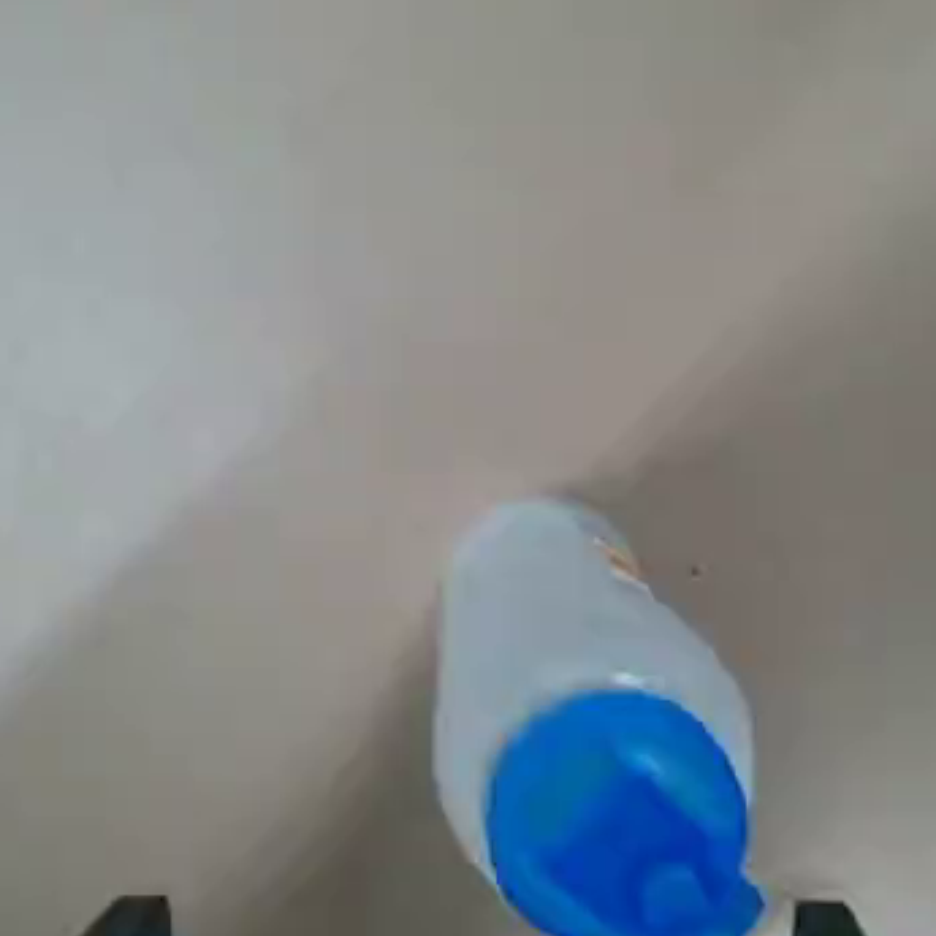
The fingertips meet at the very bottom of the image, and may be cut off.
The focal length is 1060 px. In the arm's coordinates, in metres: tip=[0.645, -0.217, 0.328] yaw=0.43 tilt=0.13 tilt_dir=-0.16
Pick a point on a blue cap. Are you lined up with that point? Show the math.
Blue cap: pixel (614, 801)
Spot straight below the gripper: (461, 549)
Gap right in the picture ≈ 0.031 m
Gap up in the picture ≈ -0.017 m
Picture right, in the arm's axes = (cos(yaw), sin(yaw)) = (cos(0.43), sin(0.43)) = (0.909, 0.417)
Picture up, in the arm's axes = (-sin(yaw), cos(yaw)) = (-0.417, 0.909)
Move = gap right * picture right + gap up * picture up = 0.031 * (0.909, 0.417) + (-0.017) * (-0.417, 0.909) = (0.035, -0.003) m
Target = tip + move = (0.645, -0.217) + (0.035, -0.003) = (0.680, -0.220) m
Length of the move = sqrt(0.035^2 + (-0.003)^2) = 0.035 m
Lined up (within 0.02 m)? 0.035 >= 0.02, so no
